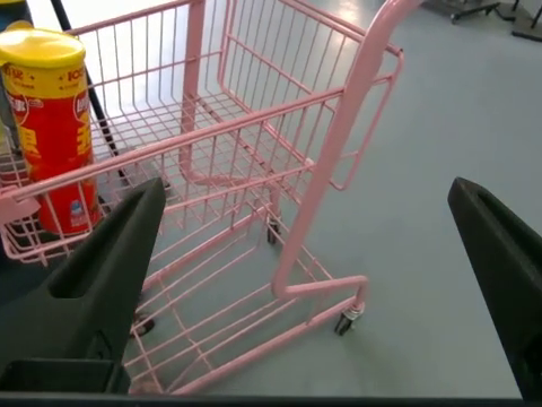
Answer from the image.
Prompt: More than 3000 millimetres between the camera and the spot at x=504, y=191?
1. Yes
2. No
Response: 2

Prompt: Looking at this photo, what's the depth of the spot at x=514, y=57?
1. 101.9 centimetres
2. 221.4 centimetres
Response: 2

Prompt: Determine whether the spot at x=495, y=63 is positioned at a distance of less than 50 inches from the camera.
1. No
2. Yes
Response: 1

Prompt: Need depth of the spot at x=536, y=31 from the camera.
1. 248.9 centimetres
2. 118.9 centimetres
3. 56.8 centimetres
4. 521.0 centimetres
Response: 1

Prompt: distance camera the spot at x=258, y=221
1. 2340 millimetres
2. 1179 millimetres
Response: 2

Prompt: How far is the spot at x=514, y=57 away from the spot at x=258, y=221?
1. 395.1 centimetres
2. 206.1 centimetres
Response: 2

